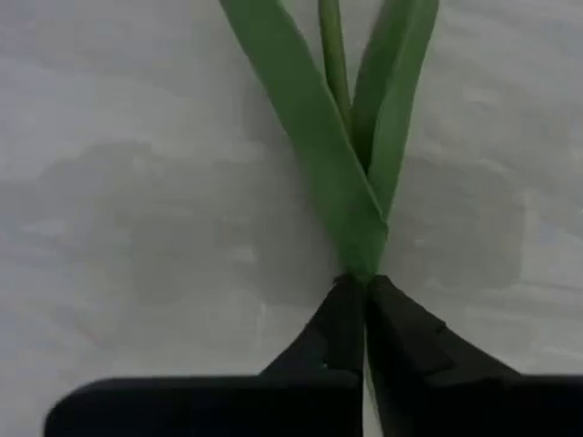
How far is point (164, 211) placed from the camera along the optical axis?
4.16 inches

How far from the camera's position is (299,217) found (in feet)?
0.341

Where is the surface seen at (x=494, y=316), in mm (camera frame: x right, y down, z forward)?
(58, 28, 107)

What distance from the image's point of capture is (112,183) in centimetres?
10.5

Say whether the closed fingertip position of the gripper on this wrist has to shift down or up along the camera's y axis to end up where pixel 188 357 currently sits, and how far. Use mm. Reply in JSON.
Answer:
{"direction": "down", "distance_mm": 20}

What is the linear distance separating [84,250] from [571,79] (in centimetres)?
13.3

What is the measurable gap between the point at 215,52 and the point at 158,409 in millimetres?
82

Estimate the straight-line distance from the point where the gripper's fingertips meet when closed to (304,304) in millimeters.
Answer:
18

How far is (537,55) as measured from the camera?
0.090 m

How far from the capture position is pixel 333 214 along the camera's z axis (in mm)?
103

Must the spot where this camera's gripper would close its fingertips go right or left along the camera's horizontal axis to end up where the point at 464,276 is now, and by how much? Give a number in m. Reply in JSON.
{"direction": "right", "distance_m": 0.027}

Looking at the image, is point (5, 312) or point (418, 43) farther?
point (5, 312)

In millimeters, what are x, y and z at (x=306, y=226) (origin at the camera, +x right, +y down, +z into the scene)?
(4, 2, 104)

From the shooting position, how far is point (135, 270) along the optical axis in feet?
0.361

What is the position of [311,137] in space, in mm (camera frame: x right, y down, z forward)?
(5, -20, 99)

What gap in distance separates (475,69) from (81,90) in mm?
96

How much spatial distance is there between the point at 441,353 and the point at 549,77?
7.6cm

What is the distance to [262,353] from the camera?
0.114 m

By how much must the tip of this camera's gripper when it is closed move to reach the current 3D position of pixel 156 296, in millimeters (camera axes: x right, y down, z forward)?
(-58, 1, 4)

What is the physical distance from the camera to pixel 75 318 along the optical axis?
115 millimetres

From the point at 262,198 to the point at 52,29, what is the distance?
0.062m

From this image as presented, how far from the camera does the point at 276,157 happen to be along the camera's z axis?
0.329 ft

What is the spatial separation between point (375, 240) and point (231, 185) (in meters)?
0.040

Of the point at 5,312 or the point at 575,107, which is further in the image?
the point at 5,312
